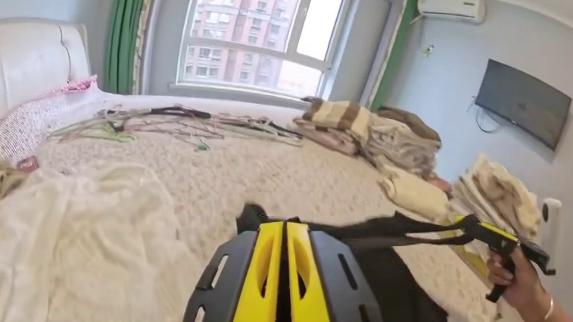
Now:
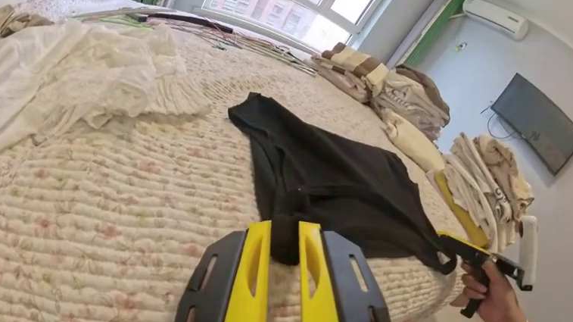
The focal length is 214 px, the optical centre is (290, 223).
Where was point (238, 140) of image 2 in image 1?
hidden
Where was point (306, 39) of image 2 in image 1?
[281, 87]
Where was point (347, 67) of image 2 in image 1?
[329, 124]
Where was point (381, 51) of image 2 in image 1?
[355, 78]
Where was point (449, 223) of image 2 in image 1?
[462, 279]
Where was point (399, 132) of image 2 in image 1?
[397, 188]
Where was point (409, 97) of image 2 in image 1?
[398, 140]
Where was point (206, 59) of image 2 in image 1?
[192, 178]
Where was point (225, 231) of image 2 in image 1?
out of view
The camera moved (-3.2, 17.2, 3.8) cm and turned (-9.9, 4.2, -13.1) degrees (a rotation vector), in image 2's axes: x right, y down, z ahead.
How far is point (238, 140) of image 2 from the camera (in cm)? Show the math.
Same point in image 1: hidden, so can't triangulate
Depth ≈ 27.5 cm
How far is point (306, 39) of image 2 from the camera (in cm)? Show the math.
Same point in image 1: (281, 87)
Lens distortion: too large to triangulate
Depth ≈ 211.4 cm
